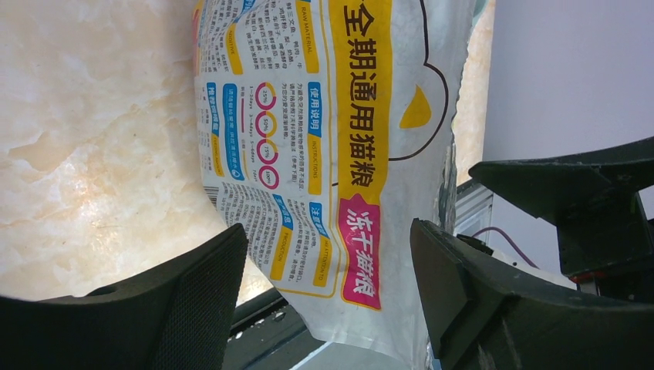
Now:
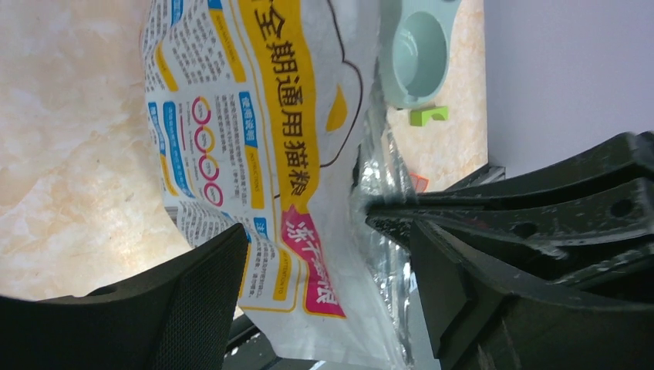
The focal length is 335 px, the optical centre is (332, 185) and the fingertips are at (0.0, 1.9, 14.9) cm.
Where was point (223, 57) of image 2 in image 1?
[298, 47]
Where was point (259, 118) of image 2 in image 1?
[326, 109]
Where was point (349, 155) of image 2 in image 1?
[437, 153]
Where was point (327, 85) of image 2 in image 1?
[405, 85]
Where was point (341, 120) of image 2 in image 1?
[422, 120]
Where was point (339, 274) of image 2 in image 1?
[401, 264]
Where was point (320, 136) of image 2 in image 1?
[392, 132]
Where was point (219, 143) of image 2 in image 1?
[281, 129]
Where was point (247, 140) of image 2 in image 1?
[311, 129]
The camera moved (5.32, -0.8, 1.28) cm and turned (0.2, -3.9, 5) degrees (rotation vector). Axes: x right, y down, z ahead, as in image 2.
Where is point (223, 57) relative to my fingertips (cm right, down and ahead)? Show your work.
In image 1: (298, 47)
Lens distortion: small
Corrected for the turn = (298, 47) rotated by (-0.2, 3.9, -5) degrees = (309, 52)
Parallax in x = 309 - 223 = 86 px
Pixels from centre = 309 - 332 = -23 px
Depth = (focal length · move right - pixels from centre · move ahead) / parallax = (335 · 5.32 - (-23) · 1.28) / 86 = (1782.2 - (-29.44)) / 86 = 1811.64 / 86 = 21.1 cm
Right of the camera = (x - centre x) · depth / focal length = (223 - 332) · 21.1 / 335 = -6.9 cm
Down from the camera = (y - centre y) · depth / focal length = (57 - 185) · 21.1 / 335 = -8.1 cm
From the fingertips = (right, down, depth) - fingertips = (-6.9, -8.1, 21.1) - (0.0, 1.9, 14.9) = (-6.9, -10.0, 6.2) cm
Is that point where the fingertips would close? no
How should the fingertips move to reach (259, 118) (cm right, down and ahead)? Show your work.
In image 1: (326, 109)
Lens distortion: small
Corrected for the turn = (326, 109) rotated by (-0.2, 3.9, -5) degrees = (342, 110)
Parallax in x = 342 - 259 = 83 px
Pixels from centre = 342 - 332 = 10 px
Depth = (focal length · move right - pixels from centre · move ahead) / parallax = (335 · 5.32 - 10 · 1.28) / 83 = (1782.2 - 12.8) / 83 = 1769.4 / 83 = 21.3 cm
Right of the camera = (x - centre x) · depth / focal length = (259 - 332) · 21.3 / 335 = -4.6 cm
Down from the camera = (y - centre y) · depth / focal length = (118 - 185) · 21.3 / 335 = -4.3 cm
From the fingertips = (right, down, depth) - fingertips = (-4.6, -4.3, 21.3) - (0.0, 1.9, 14.9) = (-4.6, -6.2, 6.4) cm
Is that point where the fingertips would close? no
